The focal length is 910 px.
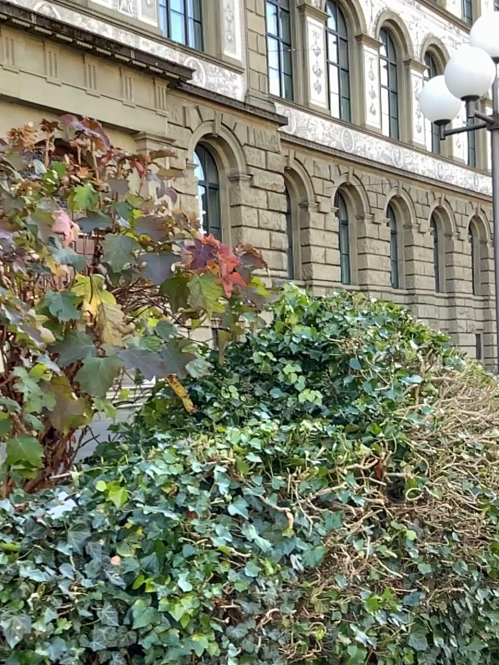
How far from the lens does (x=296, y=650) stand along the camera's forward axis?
274cm

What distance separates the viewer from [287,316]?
408cm

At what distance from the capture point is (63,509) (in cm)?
251

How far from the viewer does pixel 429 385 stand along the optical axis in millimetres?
4001

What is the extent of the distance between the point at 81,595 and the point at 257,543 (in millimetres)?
612

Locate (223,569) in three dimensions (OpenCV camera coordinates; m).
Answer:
(-0.08, 0.68, 2.59)

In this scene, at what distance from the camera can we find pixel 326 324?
4.03 m

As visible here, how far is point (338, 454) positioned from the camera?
3.13 metres

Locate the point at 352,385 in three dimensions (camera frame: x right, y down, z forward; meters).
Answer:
(0.43, 0.22, 3.77)

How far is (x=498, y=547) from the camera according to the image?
3851mm

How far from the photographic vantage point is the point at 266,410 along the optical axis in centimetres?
341

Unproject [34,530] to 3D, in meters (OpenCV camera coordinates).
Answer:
(-0.56, 0.52, 2.38)

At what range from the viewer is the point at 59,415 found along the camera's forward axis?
2.92 metres
